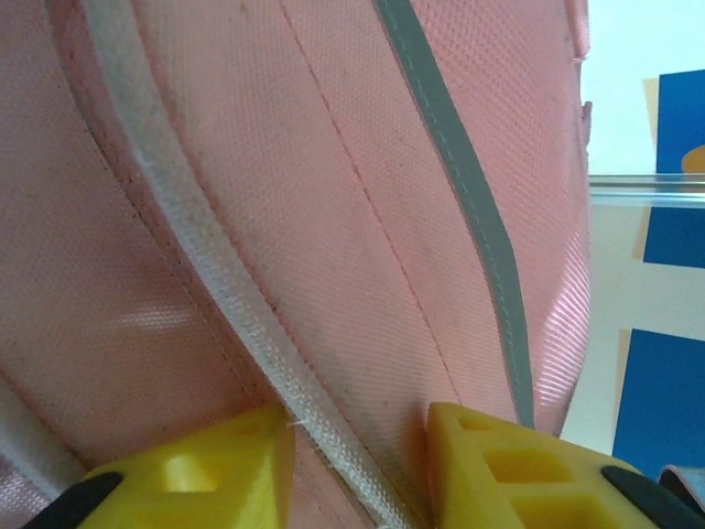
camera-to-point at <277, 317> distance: 7 centimeters
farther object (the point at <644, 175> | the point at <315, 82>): the point at <644, 175>
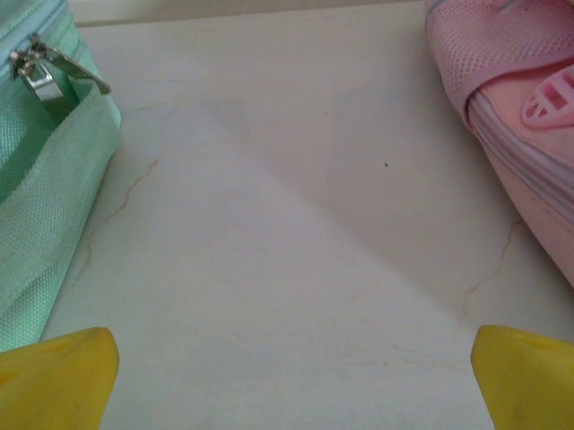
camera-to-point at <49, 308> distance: 16 centimeters
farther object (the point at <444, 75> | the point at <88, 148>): the point at <444, 75>
